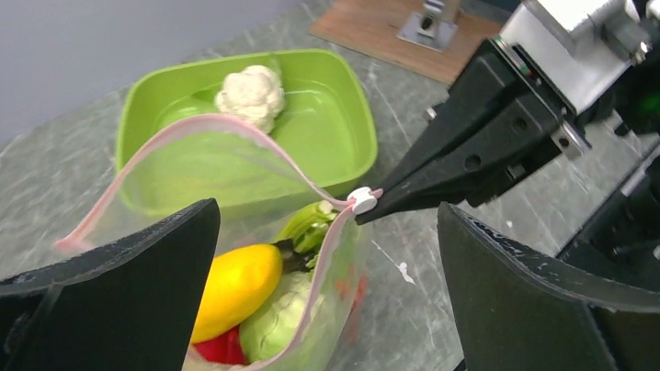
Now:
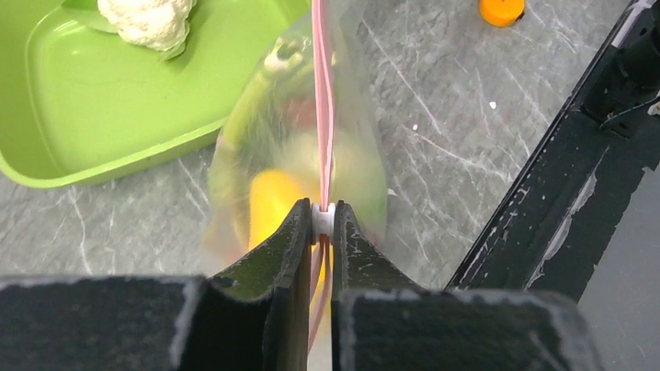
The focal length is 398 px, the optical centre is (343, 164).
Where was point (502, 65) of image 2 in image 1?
[520, 193]
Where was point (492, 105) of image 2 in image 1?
[509, 224]
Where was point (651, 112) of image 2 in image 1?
[656, 254]
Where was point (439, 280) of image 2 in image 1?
[442, 366]
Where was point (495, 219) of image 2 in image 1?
hidden
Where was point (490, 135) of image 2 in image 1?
hidden
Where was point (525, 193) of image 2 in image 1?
hidden
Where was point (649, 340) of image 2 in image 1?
out of view
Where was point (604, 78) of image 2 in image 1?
[612, 218]
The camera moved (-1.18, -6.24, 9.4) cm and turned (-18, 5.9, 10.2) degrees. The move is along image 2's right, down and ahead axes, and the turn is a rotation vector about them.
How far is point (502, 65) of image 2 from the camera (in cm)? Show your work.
Match in image 1: (520, 193)
Lens distortion: small
With the camera's turn undone = (520, 193) rotated by (18, -5.9, -10.2) degrees = (470, 39)
Shift in x = 470 - 502 = -32 px
Pixels from centre = 470 - 343 = 127 px
Depth = (focal length × move right - pixels from centre × move ahead) / shift = (398 × (-1.18) - 127 × 9.4) / (-32) = (-469.64 - 1193.8) / (-32) = -1663.44 / (-32) = 52.0 cm
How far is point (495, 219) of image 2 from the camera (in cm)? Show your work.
Match in image 1: hidden, so can't triangulate
Estimated depth ≈ 46.1 cm
